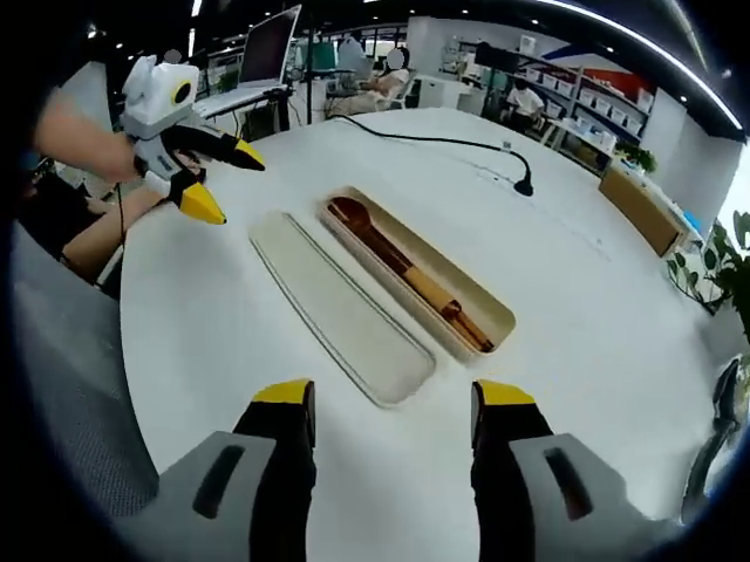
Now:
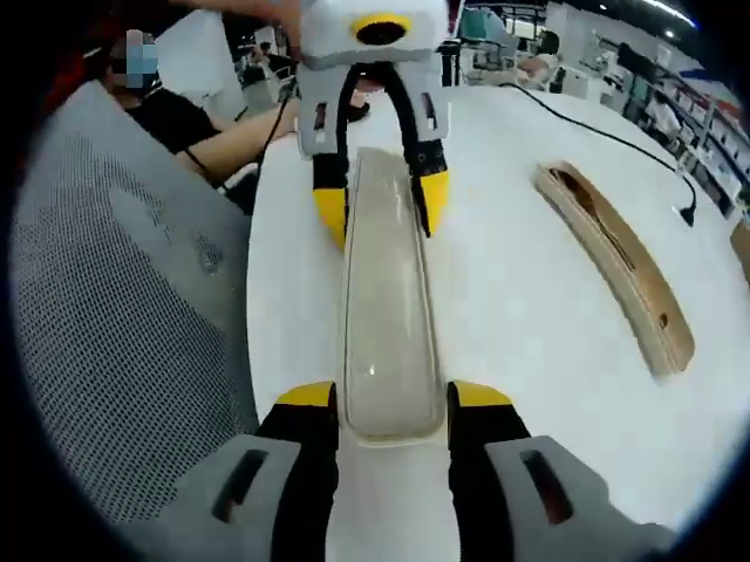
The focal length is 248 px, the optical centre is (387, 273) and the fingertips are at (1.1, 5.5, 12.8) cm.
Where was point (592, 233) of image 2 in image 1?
[359, 248]
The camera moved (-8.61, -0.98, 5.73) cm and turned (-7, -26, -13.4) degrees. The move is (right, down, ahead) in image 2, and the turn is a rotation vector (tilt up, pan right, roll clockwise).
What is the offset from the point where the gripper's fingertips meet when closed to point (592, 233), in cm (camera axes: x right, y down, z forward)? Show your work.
Match in image 1: (359, 248)
Lens distortion: too large to triangulate
Depth ≈ 15.0 cm
Right of the camera ≈ 16.9 cm
Down from the camera ≈ -3.3 cm
From the fingertips = (right, down, depth) − fingertips = (16.9, -3.3, 15.0) − (1.1, 5.5, 12.8) = (15.8, -8.8, 2.2) cm
Would the fingertips close on that exact spot? no
